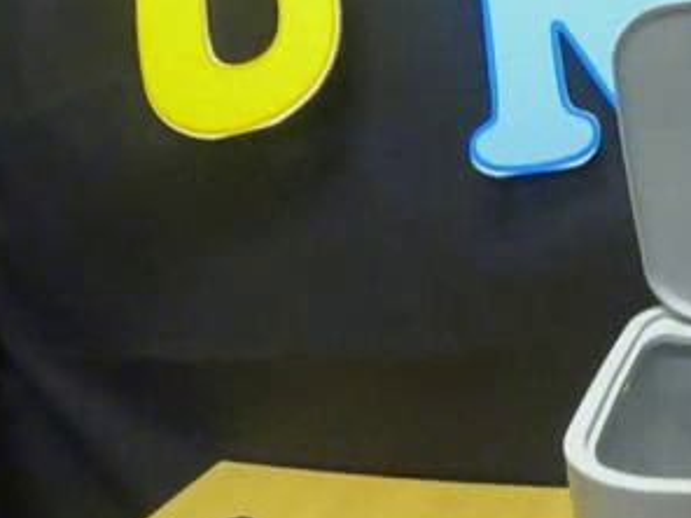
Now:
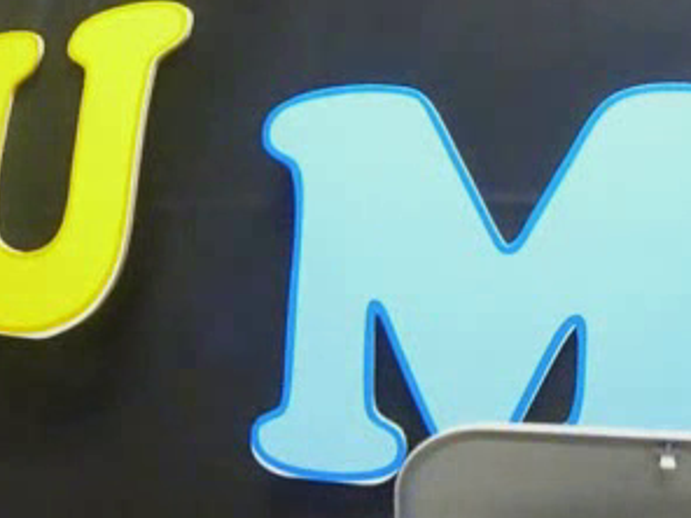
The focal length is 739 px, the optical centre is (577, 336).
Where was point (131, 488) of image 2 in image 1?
[371, 234]
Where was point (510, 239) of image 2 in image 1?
out of view
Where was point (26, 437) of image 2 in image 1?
[266, 220]
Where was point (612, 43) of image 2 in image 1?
out of view
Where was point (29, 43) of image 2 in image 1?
out of view
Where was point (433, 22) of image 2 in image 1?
out of view
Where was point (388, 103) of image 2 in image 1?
out of view
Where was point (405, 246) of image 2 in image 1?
out of view
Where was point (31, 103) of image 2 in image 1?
out of view
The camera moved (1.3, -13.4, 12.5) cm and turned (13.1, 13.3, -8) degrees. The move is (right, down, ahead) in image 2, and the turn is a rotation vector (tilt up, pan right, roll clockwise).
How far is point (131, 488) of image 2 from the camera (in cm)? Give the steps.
Match in image 1: (371, 234)
Lens distortion: too large to triangulate
Depth by eye ≈ 50.2 cm
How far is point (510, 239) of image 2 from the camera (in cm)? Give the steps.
Match in image 1: out of view, so can't triangulate
Depth by eye ≈ 45.1 cm
